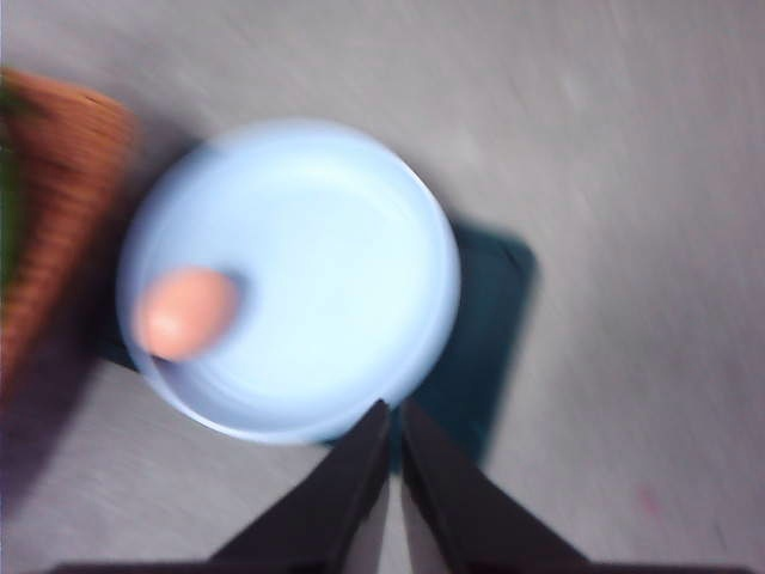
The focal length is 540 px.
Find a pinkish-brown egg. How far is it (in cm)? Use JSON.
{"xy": [187, 310], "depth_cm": 30.3}
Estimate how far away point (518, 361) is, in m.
0.326
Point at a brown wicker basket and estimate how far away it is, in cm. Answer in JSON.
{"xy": [73, 136], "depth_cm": 36.6}
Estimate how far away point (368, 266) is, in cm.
34.7
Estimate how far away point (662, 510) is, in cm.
29.1
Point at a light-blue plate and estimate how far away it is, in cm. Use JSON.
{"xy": [332, 239], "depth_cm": 35.5}
